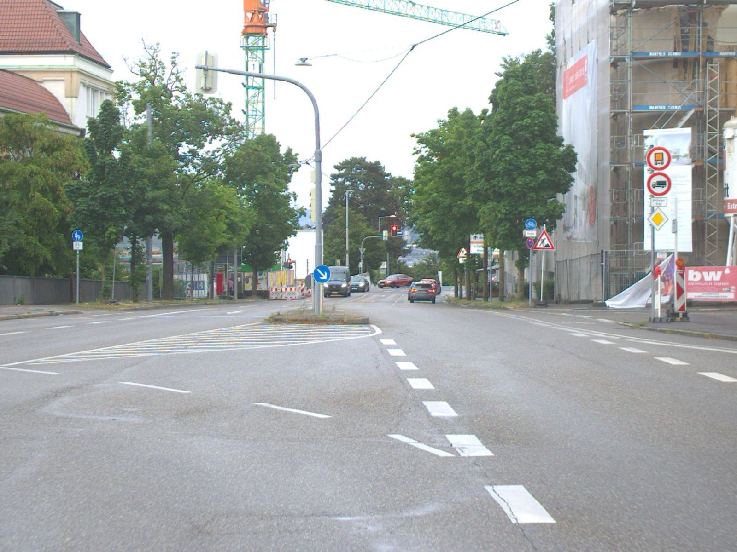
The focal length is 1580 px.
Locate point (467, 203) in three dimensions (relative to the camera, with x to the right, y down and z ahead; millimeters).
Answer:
(4843, -3551, 77516)

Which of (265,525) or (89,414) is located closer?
(265,525)

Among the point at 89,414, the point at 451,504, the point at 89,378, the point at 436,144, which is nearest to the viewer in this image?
the point at 451,504

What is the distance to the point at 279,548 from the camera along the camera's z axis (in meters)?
8.15

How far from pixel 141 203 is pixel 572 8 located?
23.6 m

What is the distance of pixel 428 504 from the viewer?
9.46 meters

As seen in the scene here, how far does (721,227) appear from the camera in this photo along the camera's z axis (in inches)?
2358

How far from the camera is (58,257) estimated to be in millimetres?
63568

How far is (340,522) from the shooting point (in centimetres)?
887

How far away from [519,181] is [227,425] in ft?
152

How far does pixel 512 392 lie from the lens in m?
17.3

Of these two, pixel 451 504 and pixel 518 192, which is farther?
pixel 518 192

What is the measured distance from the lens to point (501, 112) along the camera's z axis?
68762mm

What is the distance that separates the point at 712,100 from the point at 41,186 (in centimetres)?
2760

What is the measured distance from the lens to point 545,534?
852 centimetres

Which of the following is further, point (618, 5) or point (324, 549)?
point (618, 5)

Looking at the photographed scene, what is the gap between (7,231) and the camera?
62.5 meters

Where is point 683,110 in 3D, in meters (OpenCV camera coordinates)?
(12.00, -6.28, 60.21)

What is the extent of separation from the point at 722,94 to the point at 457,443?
49.2 m

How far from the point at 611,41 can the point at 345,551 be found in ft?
181

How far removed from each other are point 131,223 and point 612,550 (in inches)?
2134

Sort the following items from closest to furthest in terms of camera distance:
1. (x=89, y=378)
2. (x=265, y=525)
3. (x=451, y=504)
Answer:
(x=265, y=525), (x=451, y=504), (x=89, y=378)

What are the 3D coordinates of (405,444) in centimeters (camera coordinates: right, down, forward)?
(29, 133, 1254)
